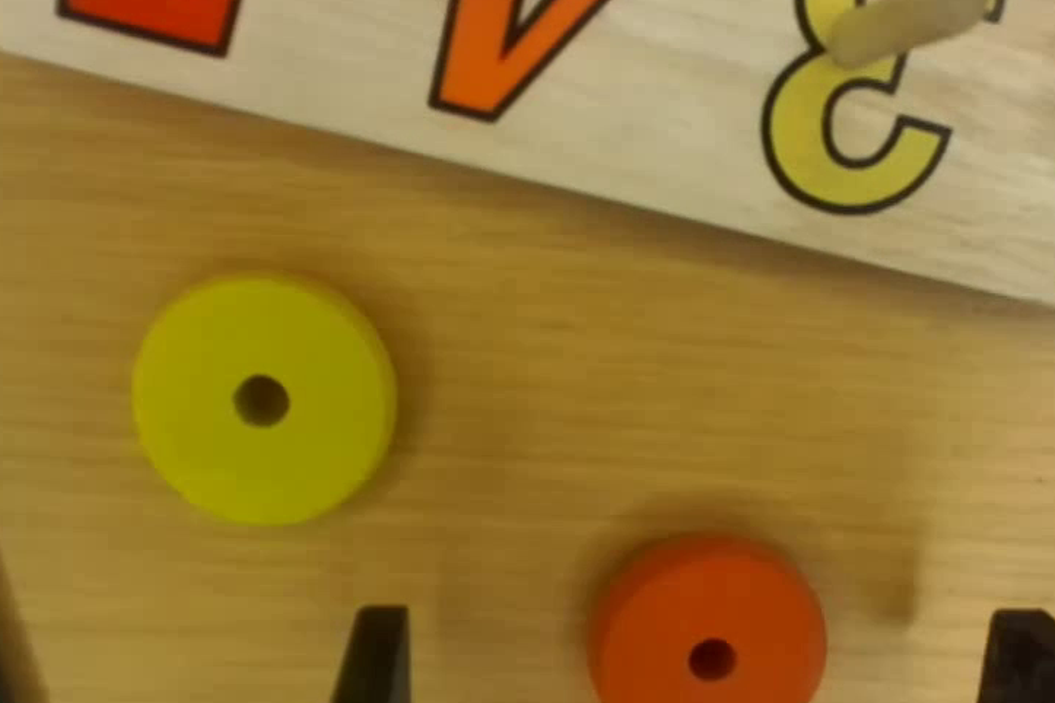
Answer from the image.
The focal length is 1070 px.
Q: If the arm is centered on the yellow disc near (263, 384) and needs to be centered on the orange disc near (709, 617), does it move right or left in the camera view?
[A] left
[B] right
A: B
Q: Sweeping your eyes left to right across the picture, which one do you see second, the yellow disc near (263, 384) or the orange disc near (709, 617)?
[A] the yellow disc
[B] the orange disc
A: B
